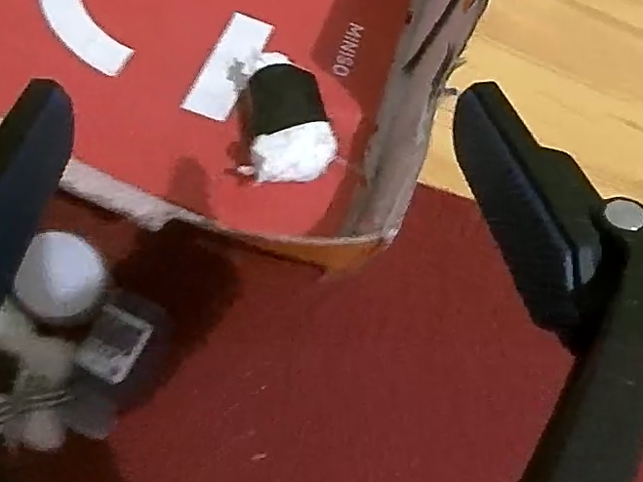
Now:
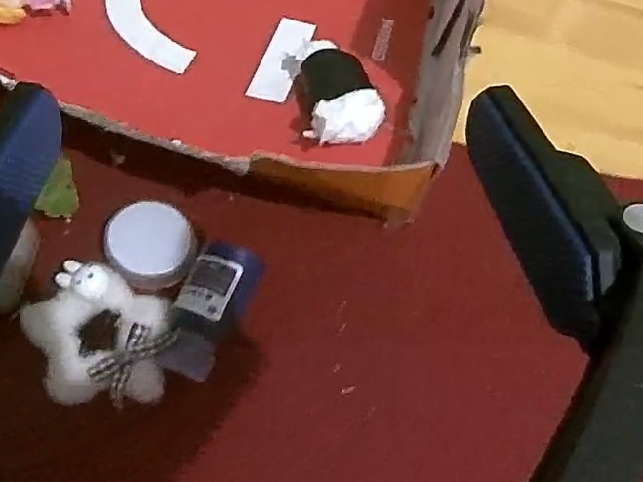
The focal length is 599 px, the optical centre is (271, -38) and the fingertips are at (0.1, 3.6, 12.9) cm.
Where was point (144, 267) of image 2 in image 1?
[48, 308]
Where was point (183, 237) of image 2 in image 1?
[93, 277]
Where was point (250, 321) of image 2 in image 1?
[156, 384]
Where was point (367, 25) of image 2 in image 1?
[332, 30]
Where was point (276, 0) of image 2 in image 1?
out of view
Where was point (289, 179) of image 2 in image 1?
[214, 229]
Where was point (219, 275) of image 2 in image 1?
[124, 333]
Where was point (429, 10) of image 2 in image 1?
[406, 15]
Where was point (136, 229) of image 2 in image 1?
[42, 263]
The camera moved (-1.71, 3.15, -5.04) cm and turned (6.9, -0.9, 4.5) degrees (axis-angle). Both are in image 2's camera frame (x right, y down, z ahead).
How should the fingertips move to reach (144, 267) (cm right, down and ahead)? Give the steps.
Same point in image 1: (48, 308)
Lens distortion: too large to triangulate
Depth ~ 22.0 cm
Right of the camera ~ -5.2 cm
Down from the camera ~ 12.6 cm
Offset = (right, down, depth) - fingertips = (-5.2, 12.6, 22.0) - (0.1, 3.6, 12.9) = (-5.3, 9.0, 9.1) cm
Would the fingertips close on that exact spot? no
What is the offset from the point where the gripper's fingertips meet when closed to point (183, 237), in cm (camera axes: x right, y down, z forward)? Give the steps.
Same point in image 1: (93, 277)
Lens distortion: too large to triangulate
Depth ~ 23.3 cm
Right of the camera ~ -3.7 cm
Down from the camera ~ 11.7 cm
Offset = (right, down, depth) - fingertips = (-3.7, 11.7, 23.3) - (0.1, 3.6, 12.9) = (-3.8, 8.1, 10.4) cm
Would the fingertips close on that exact spot? no
